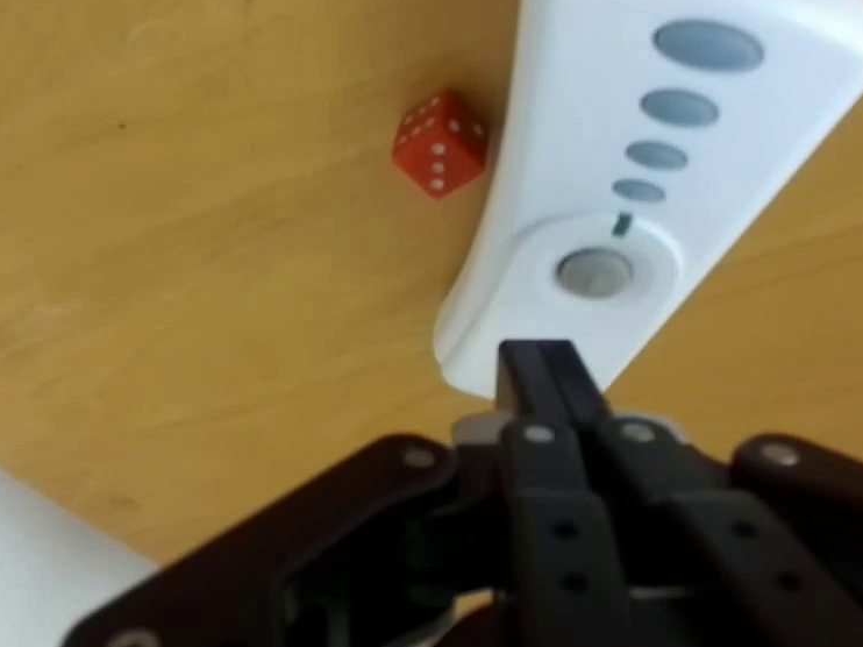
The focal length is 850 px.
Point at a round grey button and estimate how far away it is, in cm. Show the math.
Pixel: (712, 47)
Edge pixels: (654, 38), (763, 53)
Span in pixels = √((763 − 654)² + (53 − 38)²) = 110 px
Real span ≈ 1.8 cm
Distance = focal length × real span ÷ span in pixels = 850 × 1.8 ÷ 110 = 13.9 cm
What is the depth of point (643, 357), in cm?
24.7
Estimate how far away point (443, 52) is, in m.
0.180
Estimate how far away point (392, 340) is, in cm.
26.0
